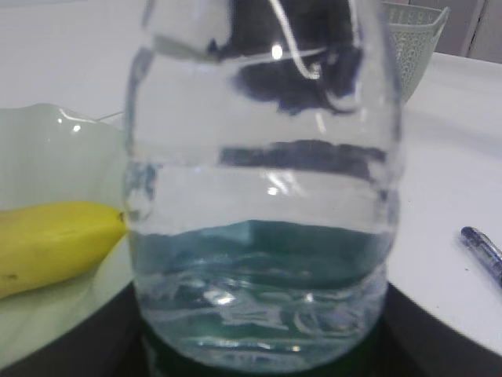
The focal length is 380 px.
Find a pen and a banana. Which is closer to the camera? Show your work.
Pen: at (478, 243), depth: about 22.8 cm
Banana: at (51, 243), depth: about 16.5 cm
Depths: 16.5 < 22.8
Closer to the camera: banana
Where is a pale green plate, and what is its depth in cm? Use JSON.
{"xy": [60, 155], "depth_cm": 22.8}
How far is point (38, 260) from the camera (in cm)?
16.6
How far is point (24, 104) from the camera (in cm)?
37.7
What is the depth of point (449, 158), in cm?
33.5
